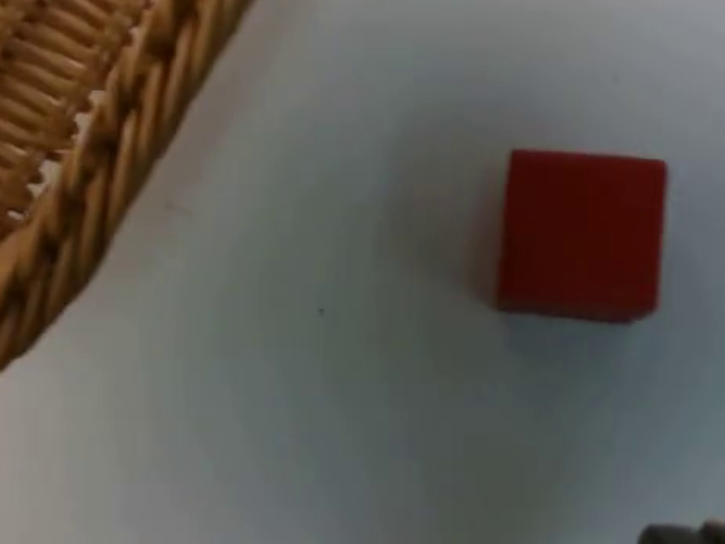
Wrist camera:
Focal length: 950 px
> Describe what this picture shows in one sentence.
A red cube sits on a pale surface, with part of a brown woven wicker basket in the upper left and a small dark object at the bottom right corner.
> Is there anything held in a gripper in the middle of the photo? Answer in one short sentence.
No, nothing is being held in the middle of the photo.
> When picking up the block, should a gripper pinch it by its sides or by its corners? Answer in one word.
Sides
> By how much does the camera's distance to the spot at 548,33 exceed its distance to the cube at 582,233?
0.066 meters
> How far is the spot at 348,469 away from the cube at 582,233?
0.121 meters
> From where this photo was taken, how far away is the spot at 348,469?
0.348 meters
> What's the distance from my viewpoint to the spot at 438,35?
0.375 meters
